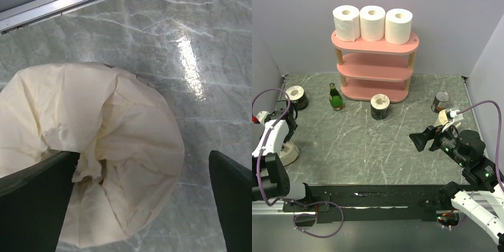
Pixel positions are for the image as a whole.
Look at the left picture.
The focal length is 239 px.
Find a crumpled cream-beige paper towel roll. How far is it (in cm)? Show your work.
Pixel: (122, 131)
Opposite edges: (6, 84), (161, 208)
Apparent size = √((161 − 6)² + (208 − 84)²) = 198 px
Actual size ≈ 11.1 cm
Distance from the camera = focal length × actual size ÷ apparent size = 239 × 11.1 ÷ 198 = 13.4 cm
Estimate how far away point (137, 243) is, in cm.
26.7
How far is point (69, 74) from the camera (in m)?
0.122
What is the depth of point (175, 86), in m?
0.234
